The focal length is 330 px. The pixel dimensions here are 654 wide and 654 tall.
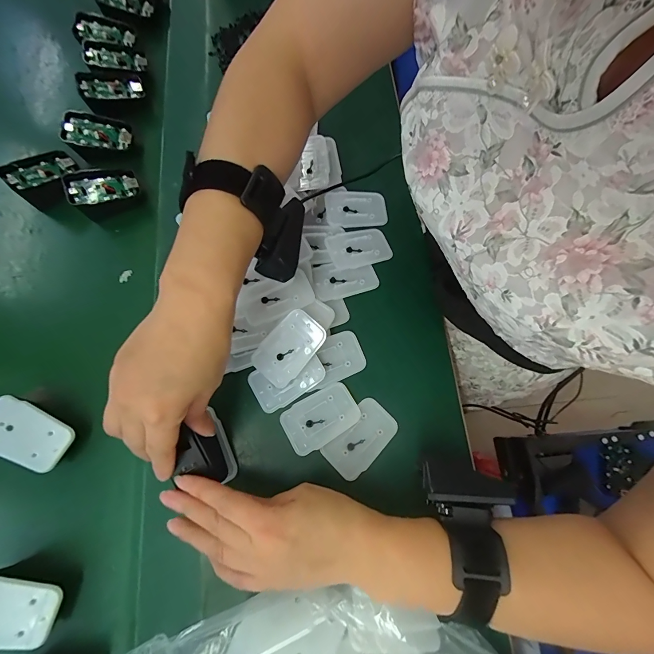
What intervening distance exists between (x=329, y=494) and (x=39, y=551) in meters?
0.267

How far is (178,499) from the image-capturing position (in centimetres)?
25.6

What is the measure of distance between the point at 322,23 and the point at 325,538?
34.9 centimetres

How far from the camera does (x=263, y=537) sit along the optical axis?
0.221 metres

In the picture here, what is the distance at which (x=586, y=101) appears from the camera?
0.477ft

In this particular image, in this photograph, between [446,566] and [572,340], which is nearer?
[572,340]

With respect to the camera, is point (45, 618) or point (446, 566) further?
point (45, 618)

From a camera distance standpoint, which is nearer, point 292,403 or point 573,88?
point 573,88

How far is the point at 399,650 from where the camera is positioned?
239mm

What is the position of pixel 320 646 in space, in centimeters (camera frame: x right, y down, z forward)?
(-0.5, 22.9, 24.0)

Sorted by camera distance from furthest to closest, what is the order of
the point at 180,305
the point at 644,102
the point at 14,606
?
the point at 14,606, the point at 180,305, the point at 644,102

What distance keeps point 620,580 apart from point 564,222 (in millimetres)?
213

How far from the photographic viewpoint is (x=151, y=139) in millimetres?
412

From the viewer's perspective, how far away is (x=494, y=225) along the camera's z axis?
210 millimetres

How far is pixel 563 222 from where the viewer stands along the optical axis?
183 mm

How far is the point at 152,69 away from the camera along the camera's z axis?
42.8 cm

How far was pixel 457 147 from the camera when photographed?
0.722 feet

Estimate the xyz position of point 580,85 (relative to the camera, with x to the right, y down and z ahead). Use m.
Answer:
(0.110, -0.104, 0.145)

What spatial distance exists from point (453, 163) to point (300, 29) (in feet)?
0.461

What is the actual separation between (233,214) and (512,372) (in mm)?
360

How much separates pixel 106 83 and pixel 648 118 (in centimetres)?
51.7

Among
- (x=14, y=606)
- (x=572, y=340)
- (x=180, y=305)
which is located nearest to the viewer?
(x=572, y=340)

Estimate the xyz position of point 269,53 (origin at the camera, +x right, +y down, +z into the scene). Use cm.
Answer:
(-4.0, -19.0, 23.3)
